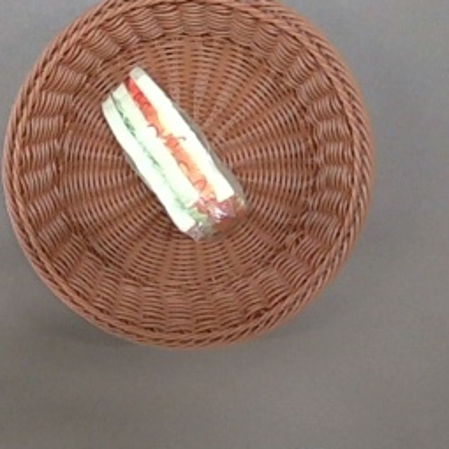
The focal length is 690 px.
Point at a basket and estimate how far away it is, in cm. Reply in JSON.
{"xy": [256, 74], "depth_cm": 56.4}
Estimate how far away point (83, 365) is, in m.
0.641
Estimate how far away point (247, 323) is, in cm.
57.5
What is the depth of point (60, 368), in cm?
64.2
